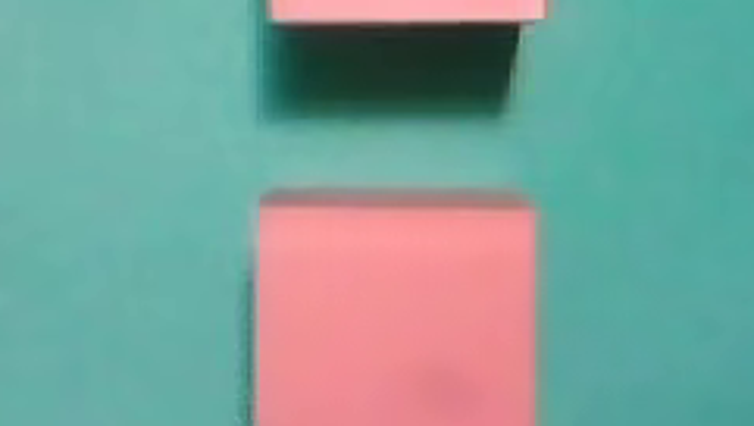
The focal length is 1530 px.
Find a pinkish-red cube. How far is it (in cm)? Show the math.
Location: (392, 355)
Opposite edges: (258, 341), (536, 341)
Size in the image = 536 - 258 = 278 px
Physical size ≈ 3.0 cm
Depth = focal length · physical size / size in the image = 1530 · 3.0 / 278 = 16.5 cm
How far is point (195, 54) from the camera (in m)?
0.190
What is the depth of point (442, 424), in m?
0.164
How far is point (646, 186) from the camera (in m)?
0.195
